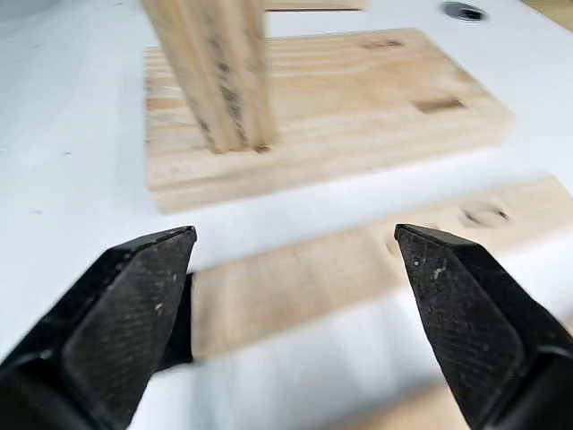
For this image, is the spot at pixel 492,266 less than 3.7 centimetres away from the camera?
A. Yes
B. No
B
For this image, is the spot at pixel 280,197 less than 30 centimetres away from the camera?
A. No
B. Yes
B
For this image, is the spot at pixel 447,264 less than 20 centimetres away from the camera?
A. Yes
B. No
A
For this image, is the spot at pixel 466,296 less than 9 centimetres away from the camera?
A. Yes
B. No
A
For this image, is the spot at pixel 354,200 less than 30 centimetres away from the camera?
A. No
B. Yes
B
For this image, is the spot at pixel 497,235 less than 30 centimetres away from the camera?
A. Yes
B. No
A
